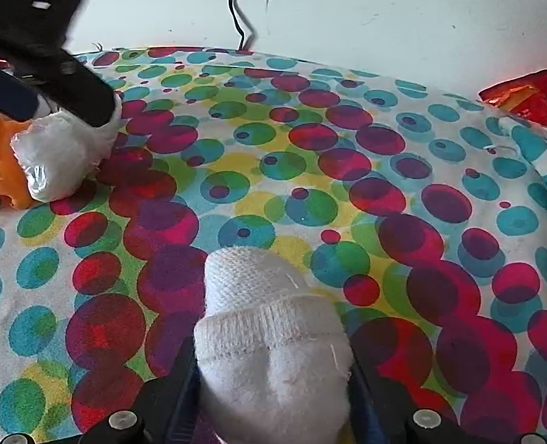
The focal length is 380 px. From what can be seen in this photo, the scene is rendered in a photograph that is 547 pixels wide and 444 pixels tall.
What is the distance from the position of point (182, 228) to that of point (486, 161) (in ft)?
0.605

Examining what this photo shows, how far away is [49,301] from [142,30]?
0.937 feet

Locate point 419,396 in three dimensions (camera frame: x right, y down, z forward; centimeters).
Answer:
(5.1, 6.0, 11.3)

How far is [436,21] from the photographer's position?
23.9cm

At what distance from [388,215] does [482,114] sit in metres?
0.152

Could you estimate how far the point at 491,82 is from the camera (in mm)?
254

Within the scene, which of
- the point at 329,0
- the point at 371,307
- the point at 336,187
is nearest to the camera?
the point at 371,307

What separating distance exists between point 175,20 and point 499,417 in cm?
36.6

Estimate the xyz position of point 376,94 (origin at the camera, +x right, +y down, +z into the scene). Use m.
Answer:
(0.075, -0.094, 0.257)

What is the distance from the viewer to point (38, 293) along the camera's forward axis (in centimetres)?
14.3

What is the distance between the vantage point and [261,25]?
0.944 ft

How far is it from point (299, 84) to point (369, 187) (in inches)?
4.69

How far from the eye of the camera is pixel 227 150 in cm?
20.8

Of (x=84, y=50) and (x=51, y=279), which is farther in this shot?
(x=84, y=50)

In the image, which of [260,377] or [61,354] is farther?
[61,354]

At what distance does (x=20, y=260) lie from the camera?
15.5 cm

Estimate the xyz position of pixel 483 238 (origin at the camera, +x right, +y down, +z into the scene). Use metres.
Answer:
(0.102, 0.006, 0.163)

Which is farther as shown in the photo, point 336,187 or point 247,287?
point 336,187

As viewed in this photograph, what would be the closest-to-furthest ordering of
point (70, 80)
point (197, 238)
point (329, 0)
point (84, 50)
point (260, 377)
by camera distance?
point (260, 377) < point (70, 80) < point (197, 238) < point (329, 0) < point (84, 50)

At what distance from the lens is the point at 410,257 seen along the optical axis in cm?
15.5

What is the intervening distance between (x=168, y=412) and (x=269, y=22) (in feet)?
0.978

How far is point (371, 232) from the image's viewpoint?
0.165 meters

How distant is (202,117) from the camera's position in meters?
0.234
